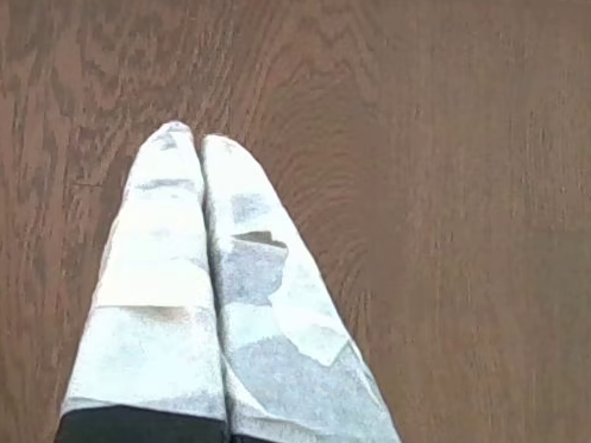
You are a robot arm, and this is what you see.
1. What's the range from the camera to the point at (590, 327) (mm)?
716
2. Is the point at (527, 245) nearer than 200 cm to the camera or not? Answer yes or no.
Yes.
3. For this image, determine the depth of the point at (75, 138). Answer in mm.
626
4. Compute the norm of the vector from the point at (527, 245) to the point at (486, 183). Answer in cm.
6.2
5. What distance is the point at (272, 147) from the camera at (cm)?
66.1
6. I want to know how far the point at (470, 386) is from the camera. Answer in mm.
682
